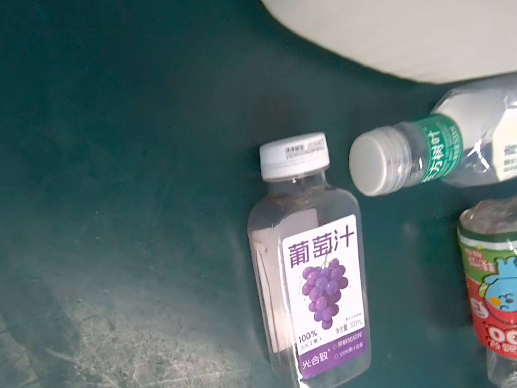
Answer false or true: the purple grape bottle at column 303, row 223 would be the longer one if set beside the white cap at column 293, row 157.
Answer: true
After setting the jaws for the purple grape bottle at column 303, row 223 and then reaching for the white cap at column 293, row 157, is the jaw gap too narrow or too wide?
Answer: too wide
